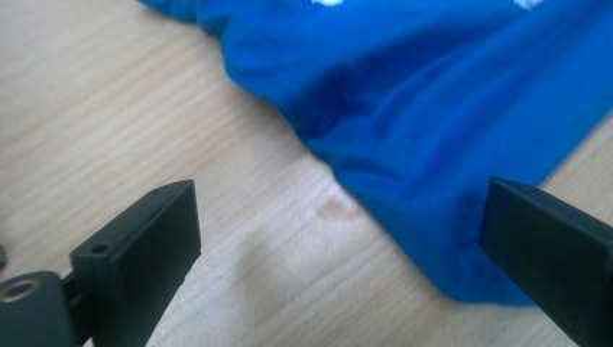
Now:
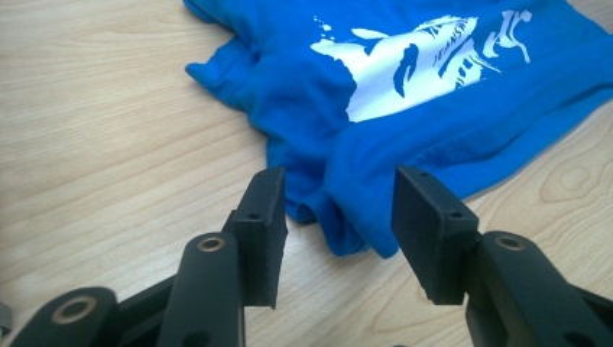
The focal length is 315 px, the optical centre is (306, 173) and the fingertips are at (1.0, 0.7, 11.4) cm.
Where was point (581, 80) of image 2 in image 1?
out of view
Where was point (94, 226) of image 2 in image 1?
[65, 162]
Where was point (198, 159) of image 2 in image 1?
[157, 81]
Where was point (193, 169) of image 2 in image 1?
[152, 92]
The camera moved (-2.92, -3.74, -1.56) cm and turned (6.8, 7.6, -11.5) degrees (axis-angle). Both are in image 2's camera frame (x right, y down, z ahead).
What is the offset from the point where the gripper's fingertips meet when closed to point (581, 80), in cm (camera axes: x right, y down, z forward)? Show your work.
In image 1: out of view, so can't triangulate
Depth: about 22.3 cm
Right of the camera: about 19.7 cm
Down from the camera: about -6.7 cm
From the fingertips = (right, down, depth) - fingertips = (19.7, -6.7, 22.3) - (1.0, 0.7, 11.4) = (18.7, -7.4, 10.9) cm
Between the fingers? no
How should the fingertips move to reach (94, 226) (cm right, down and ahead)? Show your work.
In image 1: (65, 162)
Lens distortion: small
Without the rotation = (65, 162) rotated by (-6.8, -7.6, 11.5) degrees = (-3, 142)
Shift in x = -3 - 94 = -97 px
Pixels from centre = -3 - 306 = -309 px
Depth = (focal length * move right - pixels from centre * move ahead) / shift = (315 * (-2.92) - (-309) * (-1.56)) / (-97) = (-919.8 - 482.04) / (-97) = -1401.84 / (-97) = 14.5 cm
Right of the camera = (x - centre x) * depth / focal length = (94 - 306) * 14.5 / 315 = -9.8 cm
Down from the camera = (y - centre y) * depth / focal length = (226 - 173) * 14.5 / 315 = 2.4 cm
From the fingertips = (right, down, depth) - fingertips = (-9.8, 2.4, 14.5) - (1.0, 0.7, 11.4) = (-10.8, 1.7, 3.1) cm
Between the fingers? no
